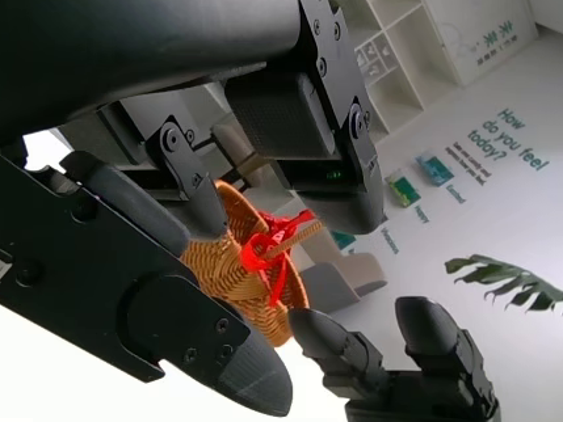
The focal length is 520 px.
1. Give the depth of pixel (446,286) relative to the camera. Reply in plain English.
Estimated at 3.18m.
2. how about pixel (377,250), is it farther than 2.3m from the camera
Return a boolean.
True
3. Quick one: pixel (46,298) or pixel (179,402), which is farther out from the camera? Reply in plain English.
Pixel (179,402) is deeper.
